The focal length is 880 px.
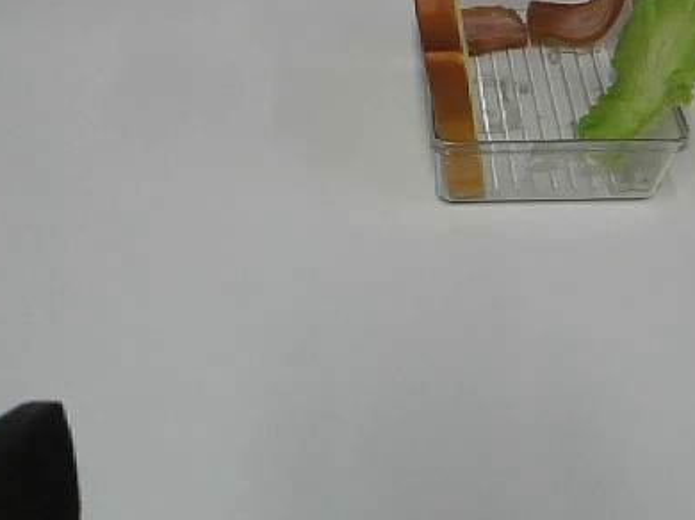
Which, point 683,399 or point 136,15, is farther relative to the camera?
point 136,15

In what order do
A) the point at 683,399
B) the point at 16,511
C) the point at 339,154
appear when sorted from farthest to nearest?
the point at 339,154, the point at 683,399, the point at 16,511

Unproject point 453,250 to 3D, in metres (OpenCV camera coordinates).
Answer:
(0.056, -0.005, 0.459)

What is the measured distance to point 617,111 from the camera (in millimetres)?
501

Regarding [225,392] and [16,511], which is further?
[225,392]

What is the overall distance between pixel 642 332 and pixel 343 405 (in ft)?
0.50

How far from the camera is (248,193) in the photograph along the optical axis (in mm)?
486

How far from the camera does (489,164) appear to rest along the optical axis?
456mm

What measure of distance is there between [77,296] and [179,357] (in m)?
0.06

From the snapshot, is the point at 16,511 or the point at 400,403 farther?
the point at 400,403

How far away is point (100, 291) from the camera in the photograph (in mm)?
446

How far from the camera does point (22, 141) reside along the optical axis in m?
0.51

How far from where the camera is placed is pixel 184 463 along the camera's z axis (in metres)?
0.39

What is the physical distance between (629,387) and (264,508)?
17.5cm

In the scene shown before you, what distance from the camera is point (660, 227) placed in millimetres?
468

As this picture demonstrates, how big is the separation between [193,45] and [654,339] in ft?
1.10

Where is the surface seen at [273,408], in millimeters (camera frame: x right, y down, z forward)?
(-33, 67, 404)

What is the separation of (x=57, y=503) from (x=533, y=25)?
19.98 inches

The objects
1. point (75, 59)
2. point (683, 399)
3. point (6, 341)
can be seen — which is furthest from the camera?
point (75, 59)

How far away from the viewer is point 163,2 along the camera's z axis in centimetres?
59.2

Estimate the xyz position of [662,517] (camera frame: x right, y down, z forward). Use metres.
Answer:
(0.132, 0.108, 0.368)

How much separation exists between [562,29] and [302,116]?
0.598 ft

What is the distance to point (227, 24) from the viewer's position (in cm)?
57.9
